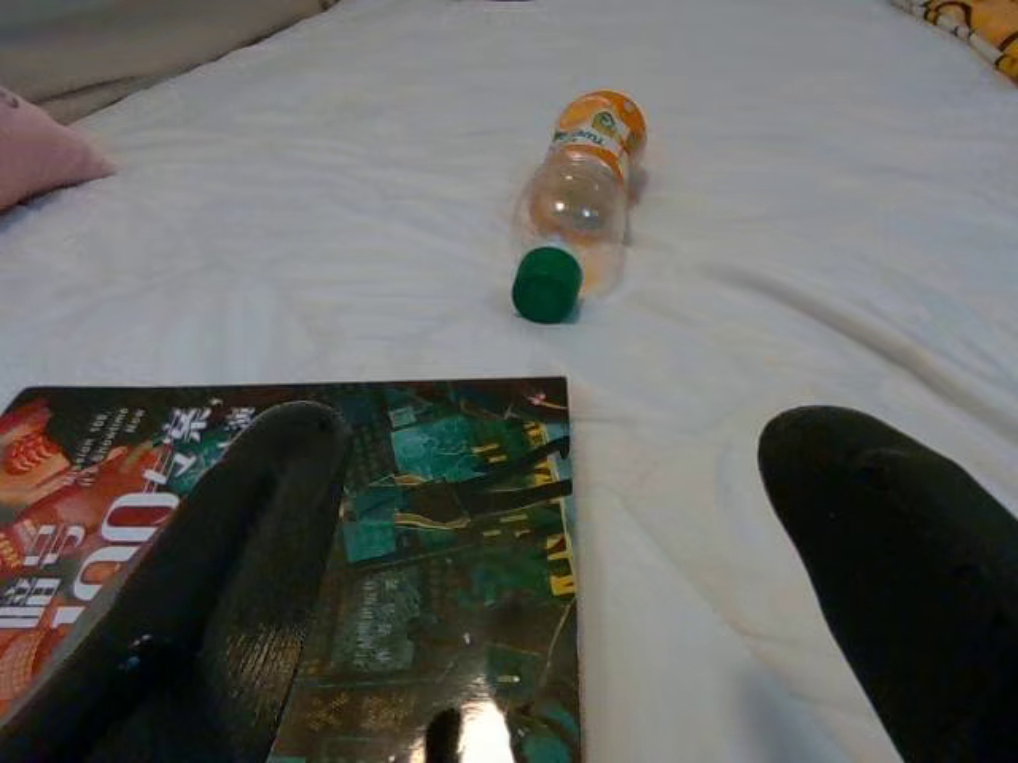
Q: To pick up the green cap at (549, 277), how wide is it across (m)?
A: About 0.027 m
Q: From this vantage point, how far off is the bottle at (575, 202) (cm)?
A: About 33.7 cm
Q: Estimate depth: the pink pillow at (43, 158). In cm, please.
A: About 44.8 cm
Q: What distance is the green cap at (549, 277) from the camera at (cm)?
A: About 27.3 cm
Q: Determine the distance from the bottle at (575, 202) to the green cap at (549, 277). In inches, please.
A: About 3.3 in
